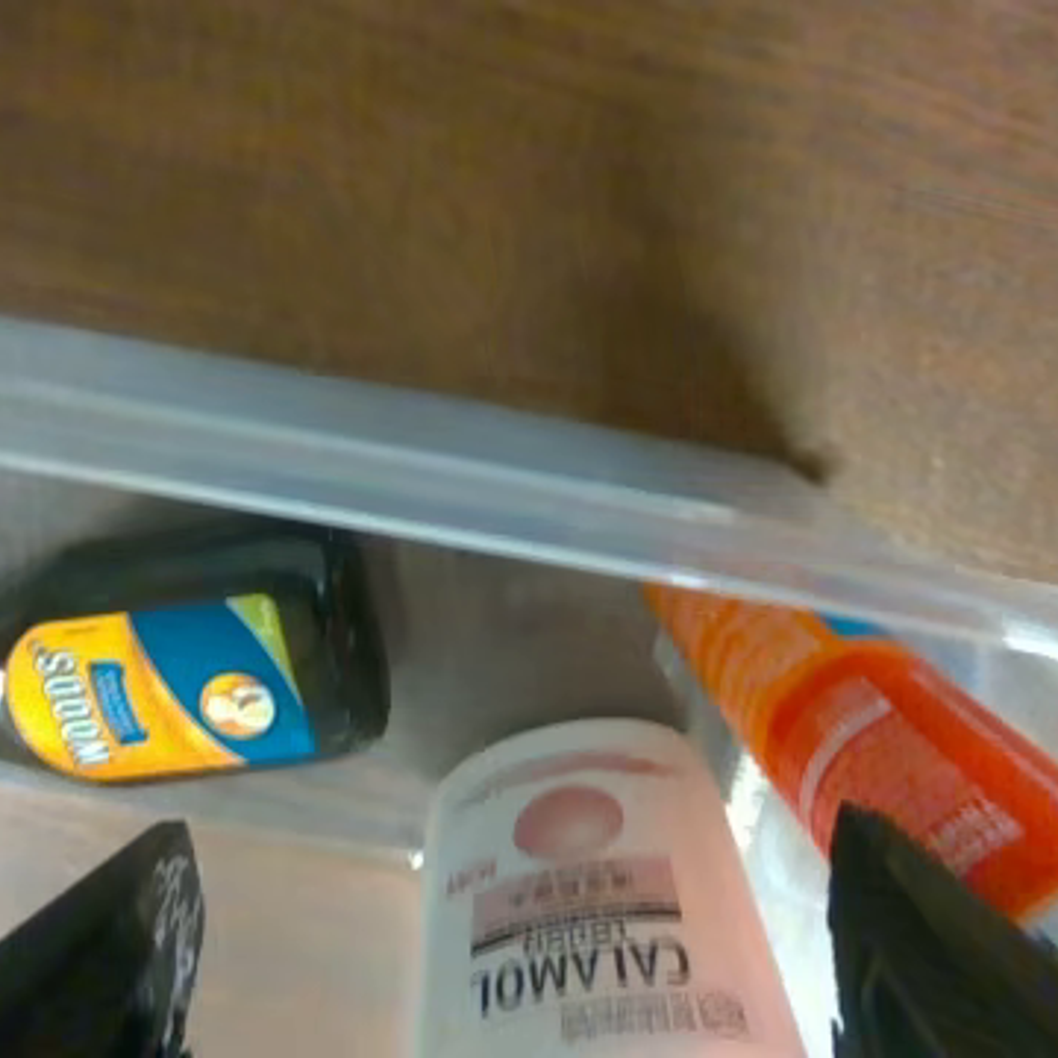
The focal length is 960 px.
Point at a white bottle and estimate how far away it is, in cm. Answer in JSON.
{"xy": [598, 956], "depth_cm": 15.2}
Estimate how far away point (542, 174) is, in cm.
18.4
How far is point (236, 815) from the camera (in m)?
0.231
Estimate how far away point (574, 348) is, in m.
0.194
